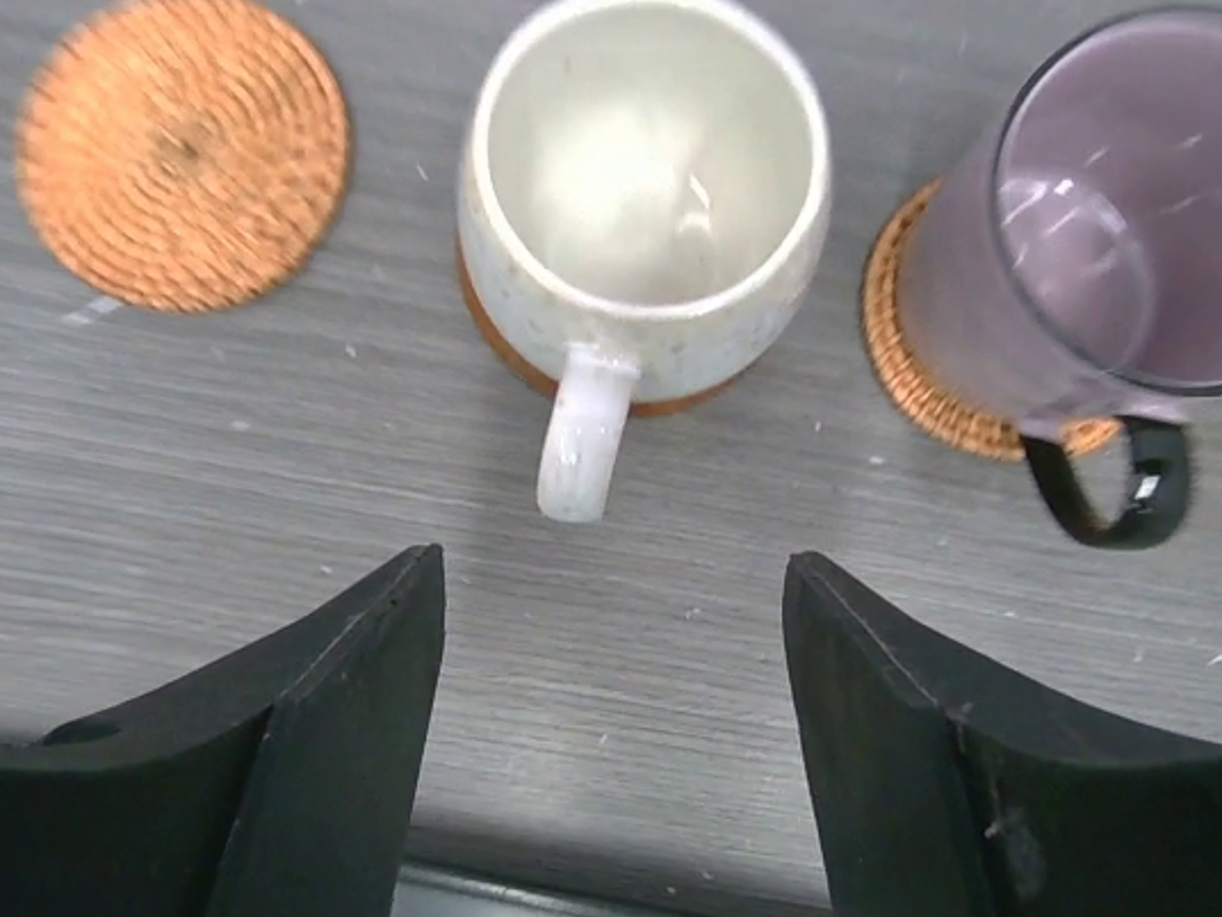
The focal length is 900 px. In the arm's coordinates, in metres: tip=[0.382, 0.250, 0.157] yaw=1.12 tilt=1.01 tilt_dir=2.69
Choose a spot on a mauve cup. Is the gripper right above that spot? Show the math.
Mauve cup: at (1150, 213)
Spot straight below the gripper: (618, 576)
Gap right in the picture ≈ 0.158 m
Gap up in the picture ≈ 0.107 m
Picture right, in the arm's axes = (cos(yaw), sin(yaw)) = (cos(1.12), sin(1.12)) = (0.436, 0.900)
Picture up, in the arm's axes = (-sin(yaw), cos(yaw)) = (-0.900, 0.436)
Move = gap right × picture right + gap up × picture up = 0.158 × (0.436, 0.900) + 0.107 × (-0.900, 0.436) = (-0.027, 0.189) m
Goal = tip + move = (0.382, 0.250) + (-0.027, 0.189) = (0.355, 0.439) m
Distance to move = √((-0.027)² + 0.189²) = 0.191 m
Lined up (within 0.02 m)? 0.191 ≥ 0.02, so no
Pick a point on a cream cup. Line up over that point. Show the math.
Cream cup: at (648, 158)
Spot straight below the gripper: (618, 576)
Gap right in the picture ≈ 0.009 m
Gap up in the picture ≈ 0.111 m
Picture right, in the arm's axes = (cos(yaw), sin(yaw)) = (cos(1.12), sin(1.12)) = (0.436, 0.900)
Picture up, in the arm's axes = (-sin(yaw), cos(yaw)) = (-0.900, 0.436)
Move = gap right × picture right + gap up × picture up = 0.009 × (0.436, 0.900) + 0.111 × (-0.900, 0.436) = (-0.096, 0.056) m
Goal = tip + move = (0.382, 0.250) + (-0.096, 0.056) = (0.286, 0.306) m
Distance to move = √((-0.096)² + 0.056²) = 0.111 m
Lined up before the move (within 0.02 m)? 0.111 ≥ 0.02, so no
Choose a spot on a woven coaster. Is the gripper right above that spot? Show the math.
Woven coaster: at (910, 350)
Spot straight below the gripper: (618, 576)
Gap right in the picture ≈ 0.091 m
Gap up in the picture ≈ 0.069 m
Picture right, in the arm's axes = (cos(yaw), sin(yaw)) = (cos(1.12), sin(1.12)) = (0.436, 0.900)
Picture up, in the arm's axes = (-sin(yaw), cos(yaw)) = (-0.900, 0.436)
Move = gap right × picture right + gap up × picture up = 0.091 × (0.436, 0.900) + 0.069 × (-0.900, 0.436) = (-0.022, 0.112) m
Goal = tip + move = (0.382, 0.250) + (-0.022, 0.112) = (0.360, 0.362) m
Distance to move = √((-0.022)² + 0.112²) = 0.114 m
Lined up (within 0.02 m)? 0.114 ≥ 0.02, so no
